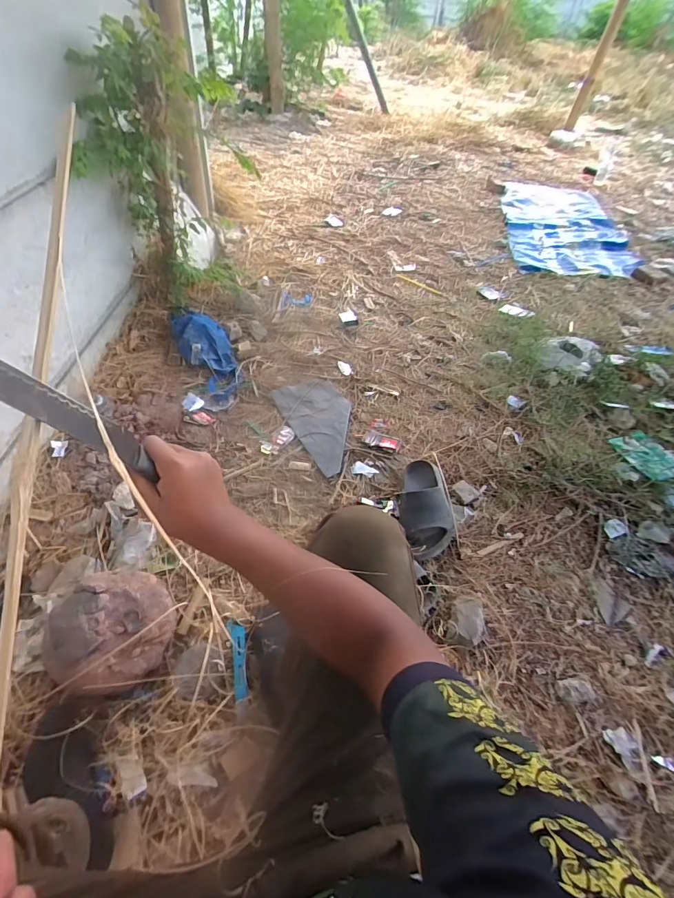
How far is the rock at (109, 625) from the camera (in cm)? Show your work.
Edges: (44, 630), (174, 630)
Physical span: about 25.0 cm
Span in the image = 174 - 44 = 130 px
Focal length: about 410 px
Depth = focal length * physical span / span in the image = 410 * 25.0 / 130 = 78.8 cm
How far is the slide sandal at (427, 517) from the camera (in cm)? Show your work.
Edges: (410, 463), (439, 556)
Physical span: about 24.3 cm
Span in the image = sqrt((439 - 410)^2 + (556 - 463)^2) = 97 px
Depth = focal length * physical span / span in the image = 410 * 24.3 / 97 = 102.7 cm
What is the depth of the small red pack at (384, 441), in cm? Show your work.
Edges: (363, 437), (400, 446)
Physical span: about 11.4 cm
Span in the image = sqrt((400 - 363)^2 + (446 - 437)^2) = 38 px
Depth = focal length * physical span / span in the image = 410 * 11.4 / 38 = 123.0 cm
